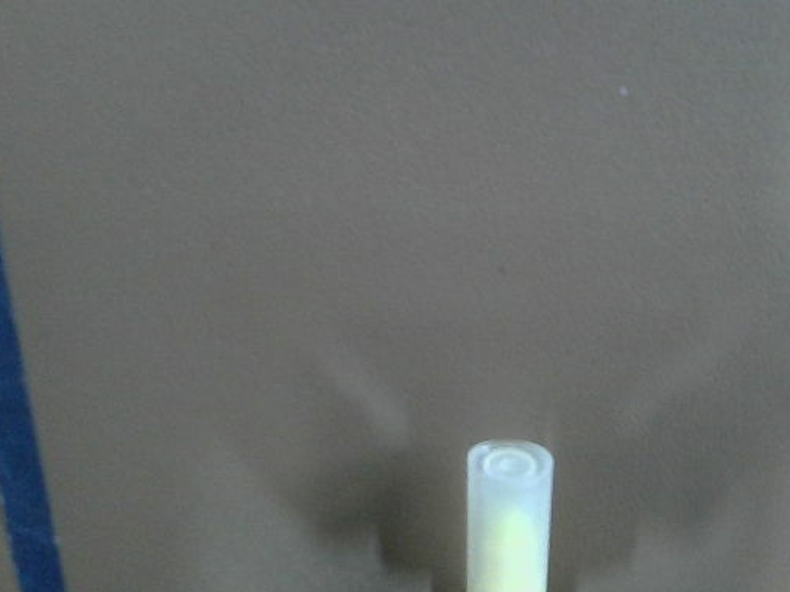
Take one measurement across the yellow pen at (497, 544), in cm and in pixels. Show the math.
Actual size ≈ 1.6 cm
Edge pixels: (466, 544), (549, 544)
Size in pixels = 549 - 466 = 83 px
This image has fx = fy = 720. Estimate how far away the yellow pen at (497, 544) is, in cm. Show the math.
Distance from the camera = focal length · actual size / size in pixels = 720 · 1.6 / 83 = 13.9 cm
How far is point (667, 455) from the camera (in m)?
0.147
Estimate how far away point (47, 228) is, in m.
0.131
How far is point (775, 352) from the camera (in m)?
0.141
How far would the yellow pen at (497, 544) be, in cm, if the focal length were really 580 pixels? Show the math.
Distance from the camera = focal length · actual size / size in pixels = 580 · 1.6 / 83 = 11.2 cm
